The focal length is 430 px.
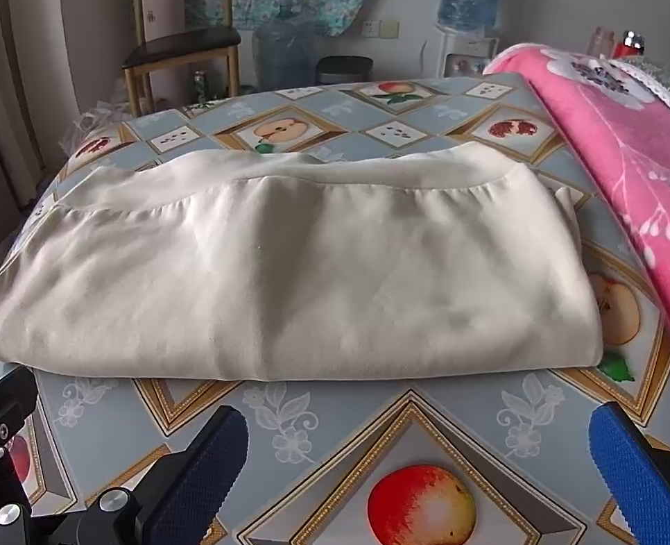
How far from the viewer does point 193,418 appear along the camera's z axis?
0.787 ft

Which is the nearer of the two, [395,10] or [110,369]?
[110,369]

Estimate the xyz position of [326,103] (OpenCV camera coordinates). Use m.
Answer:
(-0.020, -0.242, 0.580)

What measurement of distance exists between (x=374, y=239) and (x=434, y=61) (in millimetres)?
1767

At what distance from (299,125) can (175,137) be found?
0.559 ft

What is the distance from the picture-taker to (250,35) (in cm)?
170.7

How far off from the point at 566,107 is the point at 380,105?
0.28m

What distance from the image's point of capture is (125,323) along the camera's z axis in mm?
251

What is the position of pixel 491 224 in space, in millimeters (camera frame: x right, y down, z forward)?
(128, -41, 334)

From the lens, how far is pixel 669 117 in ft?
1.75

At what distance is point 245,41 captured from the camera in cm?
171.8

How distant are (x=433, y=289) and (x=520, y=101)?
1.373 feet

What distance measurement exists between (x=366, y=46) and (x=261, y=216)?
1.82m

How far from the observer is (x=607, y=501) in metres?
0.18

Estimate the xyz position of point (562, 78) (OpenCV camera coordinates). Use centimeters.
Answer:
(36.2, -33.2, 58.4)

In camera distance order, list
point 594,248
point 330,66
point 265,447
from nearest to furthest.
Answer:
point 265,447
point 594,248
point 330,66

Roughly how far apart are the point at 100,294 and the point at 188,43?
1293mm

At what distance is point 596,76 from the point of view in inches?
25.09

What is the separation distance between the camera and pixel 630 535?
0.522 ft

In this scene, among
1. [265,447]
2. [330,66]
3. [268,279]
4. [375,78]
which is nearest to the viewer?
[265,447]

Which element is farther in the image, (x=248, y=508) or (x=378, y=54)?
(x=378, y=54)

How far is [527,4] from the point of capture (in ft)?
5.11

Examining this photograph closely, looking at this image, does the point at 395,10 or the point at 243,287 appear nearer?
the point at 243,287
